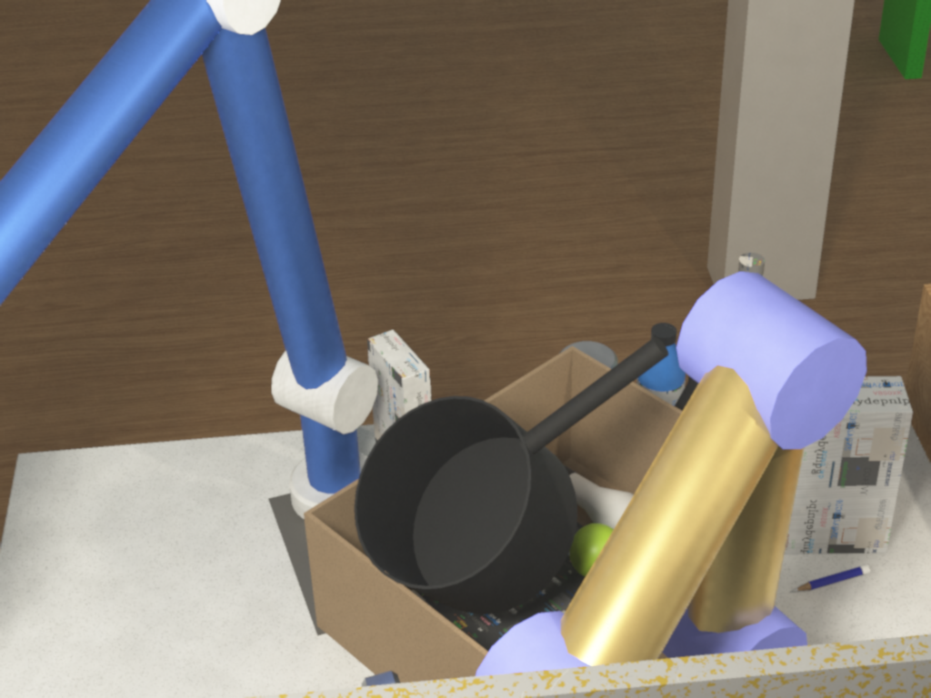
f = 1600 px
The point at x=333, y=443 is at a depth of 1.82 m.
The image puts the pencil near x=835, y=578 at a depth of 1.78 m.
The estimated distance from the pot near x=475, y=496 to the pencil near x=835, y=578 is 0.42 m.
